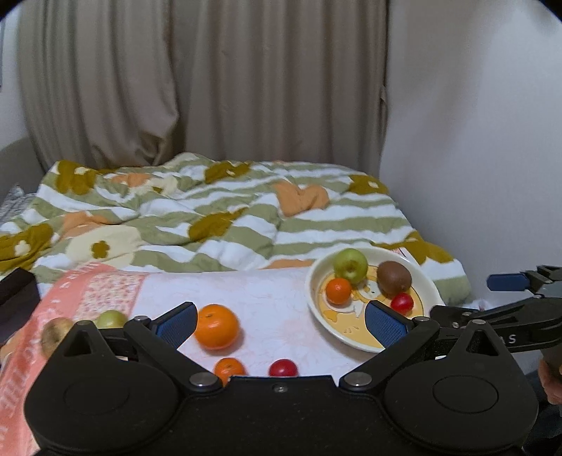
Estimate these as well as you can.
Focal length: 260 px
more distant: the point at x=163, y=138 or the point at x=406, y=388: The point at x=163, y=138
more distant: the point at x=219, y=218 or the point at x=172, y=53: The point at x=172, y=53
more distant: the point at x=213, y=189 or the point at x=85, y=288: The point at x=213, y=189
